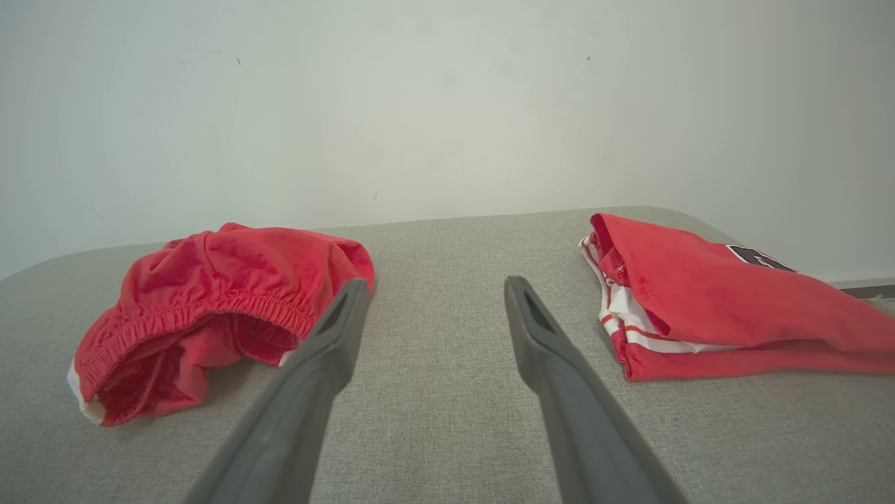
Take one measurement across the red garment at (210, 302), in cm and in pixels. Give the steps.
Real size ≈ 8.7 cm
Endpoints: (179, 240), (238, 359)
Apparent size = √((238 − 179)² + (359 − 240)²) = 133 px
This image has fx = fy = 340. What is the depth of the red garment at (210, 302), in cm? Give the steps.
Distance from the camera = focal length × real size ÷ apparent size = 340 × 8.7 ÷ 133 = 22.2 cm
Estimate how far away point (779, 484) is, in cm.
17.4
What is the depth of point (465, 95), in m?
0.582
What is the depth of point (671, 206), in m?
0.668
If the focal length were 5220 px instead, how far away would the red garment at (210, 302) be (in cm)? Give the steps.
Distance from the camera = focal length × real size ÷ apparent size = 5220 × 8.7 ÷ 133 = 341.5 cm
